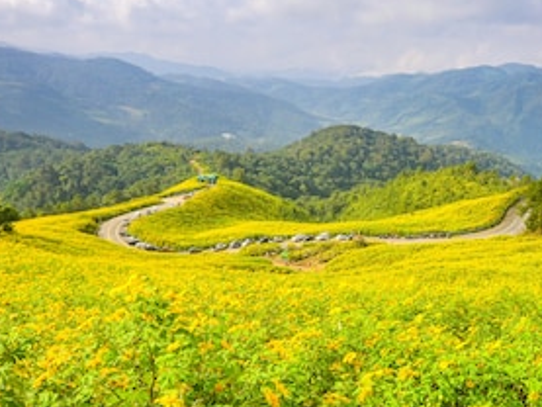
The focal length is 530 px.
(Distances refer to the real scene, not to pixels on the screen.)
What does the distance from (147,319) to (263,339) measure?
11.7 feet

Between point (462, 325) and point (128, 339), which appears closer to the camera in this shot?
point (128, 339)

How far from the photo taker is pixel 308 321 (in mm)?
12211

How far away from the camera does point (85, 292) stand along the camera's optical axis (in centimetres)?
1835

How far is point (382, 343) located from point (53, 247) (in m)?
49.3

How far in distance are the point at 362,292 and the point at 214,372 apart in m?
13.9

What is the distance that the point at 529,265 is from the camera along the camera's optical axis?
99.4 ft

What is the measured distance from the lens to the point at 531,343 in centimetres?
914

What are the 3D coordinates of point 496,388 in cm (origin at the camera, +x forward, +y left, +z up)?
(746, -350, -288)

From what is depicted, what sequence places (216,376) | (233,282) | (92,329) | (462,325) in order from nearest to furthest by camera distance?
(216,376), (92,329), (462,325), (233,282)

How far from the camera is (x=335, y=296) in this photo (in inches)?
719

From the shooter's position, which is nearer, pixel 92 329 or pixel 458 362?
pixel 458 362

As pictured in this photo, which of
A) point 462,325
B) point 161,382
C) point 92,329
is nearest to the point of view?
point 161,382

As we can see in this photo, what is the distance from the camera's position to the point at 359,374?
26.6ft

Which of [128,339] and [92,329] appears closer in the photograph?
[128,339]

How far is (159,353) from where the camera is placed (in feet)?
18.0

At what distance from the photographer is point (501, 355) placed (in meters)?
8.68

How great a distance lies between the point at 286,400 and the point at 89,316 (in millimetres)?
7034

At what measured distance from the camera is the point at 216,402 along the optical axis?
5.60m

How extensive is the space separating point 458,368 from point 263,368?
139 inches

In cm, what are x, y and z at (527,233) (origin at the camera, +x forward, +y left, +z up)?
(6707, -3504, -409)

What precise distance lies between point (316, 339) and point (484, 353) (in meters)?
3.07

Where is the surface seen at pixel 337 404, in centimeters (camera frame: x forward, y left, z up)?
(650, -87, -260)
